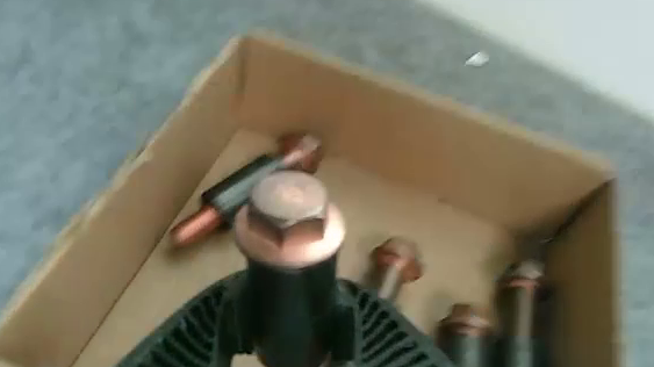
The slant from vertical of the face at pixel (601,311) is 4°.
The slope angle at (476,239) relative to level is 3°.
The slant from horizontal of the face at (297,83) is 88°.
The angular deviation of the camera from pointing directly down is 41°.
